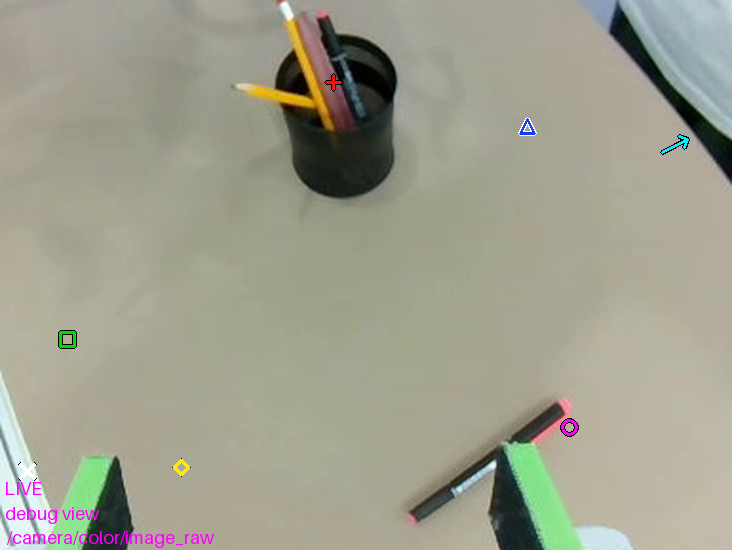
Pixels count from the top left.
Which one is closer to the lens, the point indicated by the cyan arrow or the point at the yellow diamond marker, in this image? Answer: the point at the yellow diamond marker
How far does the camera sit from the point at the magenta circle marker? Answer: 46.7 cm
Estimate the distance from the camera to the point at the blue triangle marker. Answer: 55.3 cm
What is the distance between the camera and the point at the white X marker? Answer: 58.6 cm
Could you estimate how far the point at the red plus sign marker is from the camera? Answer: 47.4 cm
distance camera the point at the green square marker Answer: 49.6 cm
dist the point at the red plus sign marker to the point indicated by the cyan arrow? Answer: 31.1 cm
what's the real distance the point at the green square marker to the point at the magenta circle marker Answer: 37.9 cm
